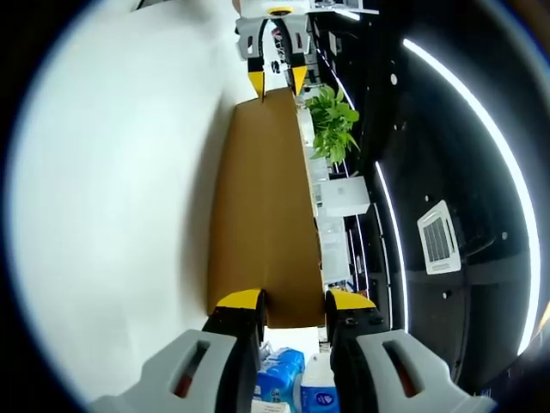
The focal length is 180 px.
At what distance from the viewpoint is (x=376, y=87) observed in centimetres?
293.1

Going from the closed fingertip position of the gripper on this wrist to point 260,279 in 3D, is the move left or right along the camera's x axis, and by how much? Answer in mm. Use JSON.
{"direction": "left", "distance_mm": 32}

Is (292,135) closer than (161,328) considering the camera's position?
No

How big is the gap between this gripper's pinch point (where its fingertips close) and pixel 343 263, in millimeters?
1115

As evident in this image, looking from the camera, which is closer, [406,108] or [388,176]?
[406,108]

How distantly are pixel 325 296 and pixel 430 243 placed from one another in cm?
292.1

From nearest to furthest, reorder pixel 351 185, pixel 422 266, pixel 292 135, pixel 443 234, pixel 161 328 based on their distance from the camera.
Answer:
pixel 161 328 < pixel 292 135 < pixel 443 234 < pixel 422 266 < pixel 351 185

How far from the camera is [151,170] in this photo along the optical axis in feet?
0.311

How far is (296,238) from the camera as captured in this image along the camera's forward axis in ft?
0.423

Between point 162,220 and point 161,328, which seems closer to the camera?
point 161,328

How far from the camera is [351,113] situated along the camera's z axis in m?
0.675

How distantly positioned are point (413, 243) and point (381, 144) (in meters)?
2.295

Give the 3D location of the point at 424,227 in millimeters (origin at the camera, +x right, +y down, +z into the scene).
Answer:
(2127, 288, 2277)

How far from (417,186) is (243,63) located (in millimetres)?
3273

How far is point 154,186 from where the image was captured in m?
0.097

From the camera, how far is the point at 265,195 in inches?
6.02

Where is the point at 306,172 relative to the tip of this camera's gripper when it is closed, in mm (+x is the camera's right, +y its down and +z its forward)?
(3, -87, 24)

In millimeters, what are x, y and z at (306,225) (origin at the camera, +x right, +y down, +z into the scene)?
(12, 12, 131)

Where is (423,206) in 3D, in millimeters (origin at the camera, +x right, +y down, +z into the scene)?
(2279, -56, 2476)

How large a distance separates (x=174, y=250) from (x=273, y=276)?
0.074m

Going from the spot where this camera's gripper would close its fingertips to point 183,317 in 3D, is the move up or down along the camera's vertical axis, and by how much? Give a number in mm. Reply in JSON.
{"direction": "down", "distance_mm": 23}

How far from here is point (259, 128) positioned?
0.198m

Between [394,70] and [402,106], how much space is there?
2.357 ft

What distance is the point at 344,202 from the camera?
551.1cm

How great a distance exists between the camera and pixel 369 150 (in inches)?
168.43

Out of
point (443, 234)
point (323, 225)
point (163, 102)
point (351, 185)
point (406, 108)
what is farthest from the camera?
point (351, 185)

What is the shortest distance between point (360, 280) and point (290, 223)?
6093 millimetres
